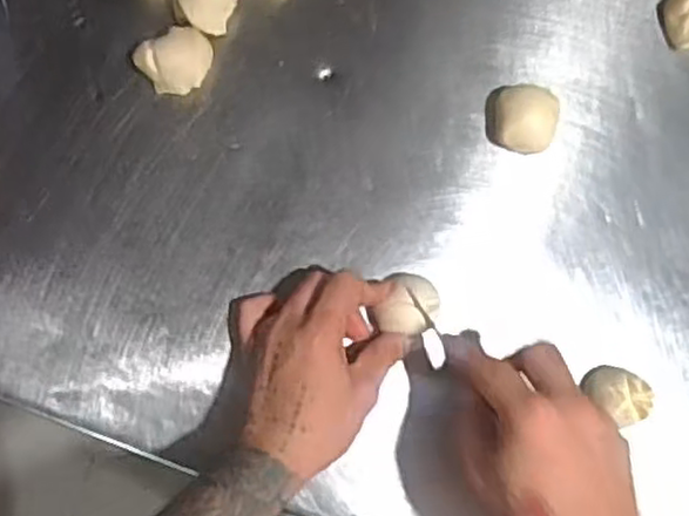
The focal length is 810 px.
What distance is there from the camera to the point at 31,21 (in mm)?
565

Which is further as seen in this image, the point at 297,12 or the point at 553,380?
the point at 297,12

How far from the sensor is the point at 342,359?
0.500 meters

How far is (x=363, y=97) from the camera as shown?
0.577 m

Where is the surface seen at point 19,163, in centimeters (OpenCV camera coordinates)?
(-22.7, -6.6, 55.5)

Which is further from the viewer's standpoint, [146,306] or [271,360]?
[146,306]

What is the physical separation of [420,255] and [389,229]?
0.095ft

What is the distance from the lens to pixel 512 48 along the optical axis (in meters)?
0.588

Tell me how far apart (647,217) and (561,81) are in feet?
0.382

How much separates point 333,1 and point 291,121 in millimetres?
94

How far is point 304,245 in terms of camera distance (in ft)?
1.857

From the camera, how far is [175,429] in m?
0.542

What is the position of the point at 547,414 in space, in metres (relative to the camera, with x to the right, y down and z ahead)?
(0.109, 0.084, 0.441)

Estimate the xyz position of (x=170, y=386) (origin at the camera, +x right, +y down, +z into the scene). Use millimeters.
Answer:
(-117, 86, 543)

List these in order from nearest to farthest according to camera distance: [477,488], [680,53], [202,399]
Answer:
[477,488], [202,399], [680,53]

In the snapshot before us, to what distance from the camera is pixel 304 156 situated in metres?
0.572

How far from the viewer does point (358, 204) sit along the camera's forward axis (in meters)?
0.571

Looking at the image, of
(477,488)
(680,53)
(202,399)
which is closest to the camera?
(477,488)

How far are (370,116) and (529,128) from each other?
0.111 metres

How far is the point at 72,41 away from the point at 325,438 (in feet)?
1.078

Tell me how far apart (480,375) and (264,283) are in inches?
6.61

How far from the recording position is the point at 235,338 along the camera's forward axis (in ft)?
1.808

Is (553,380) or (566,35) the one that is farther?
(566,35)
